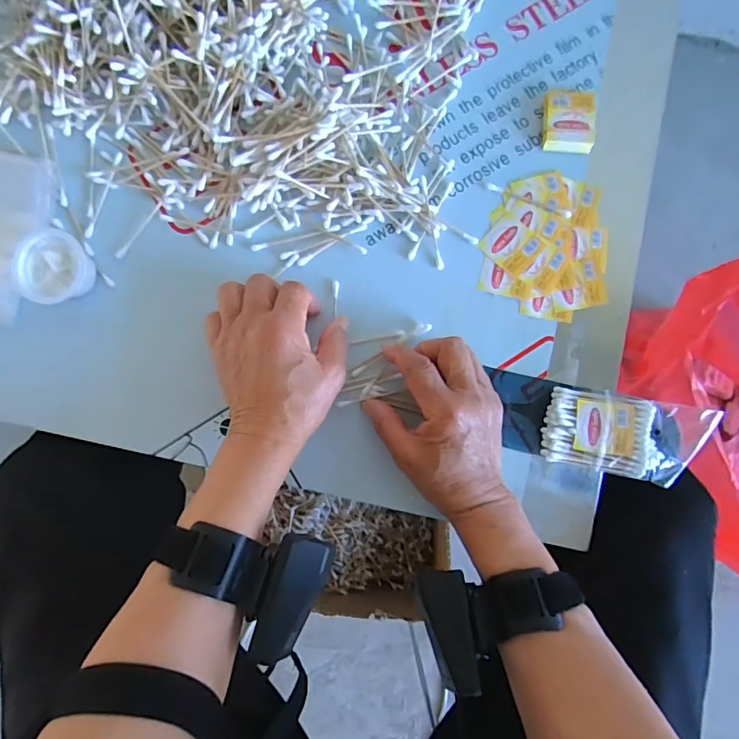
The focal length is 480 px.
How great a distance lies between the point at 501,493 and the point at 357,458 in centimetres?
11.2

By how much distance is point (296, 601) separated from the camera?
28.0 centimetres

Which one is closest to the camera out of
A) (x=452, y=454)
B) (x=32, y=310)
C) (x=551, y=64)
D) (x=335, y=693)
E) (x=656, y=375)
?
(x=452, y=454)

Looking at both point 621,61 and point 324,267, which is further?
point 621,61

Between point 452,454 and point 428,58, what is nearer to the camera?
point 452,454

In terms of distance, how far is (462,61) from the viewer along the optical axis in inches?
15.80

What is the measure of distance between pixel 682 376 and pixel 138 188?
63.7 cm

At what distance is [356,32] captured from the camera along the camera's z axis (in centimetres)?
40.2

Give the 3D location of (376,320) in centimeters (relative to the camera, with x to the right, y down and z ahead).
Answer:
(0.6, -4.0, 38.9)

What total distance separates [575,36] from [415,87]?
0.15 metres

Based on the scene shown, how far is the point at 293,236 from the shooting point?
386 mm

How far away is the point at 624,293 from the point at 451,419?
0.640 feet

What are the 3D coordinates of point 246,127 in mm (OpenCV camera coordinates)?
(-100, -196, 389)

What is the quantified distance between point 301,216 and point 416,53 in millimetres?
165

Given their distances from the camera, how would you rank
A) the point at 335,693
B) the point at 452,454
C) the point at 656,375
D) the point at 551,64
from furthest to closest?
the point at 335,693 → the point at 656,375 → the point at 551,64 → the point at 452,454

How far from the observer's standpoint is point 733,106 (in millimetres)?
946

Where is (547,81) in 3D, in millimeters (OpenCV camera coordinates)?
(152, -246, 410)

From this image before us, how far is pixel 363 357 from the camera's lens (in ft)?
1.25

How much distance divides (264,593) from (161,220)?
0.951ft

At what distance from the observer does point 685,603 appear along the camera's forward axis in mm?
337

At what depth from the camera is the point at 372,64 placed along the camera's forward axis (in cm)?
39.8

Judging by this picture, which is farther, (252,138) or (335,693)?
(335,693)

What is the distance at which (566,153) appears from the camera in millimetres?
401
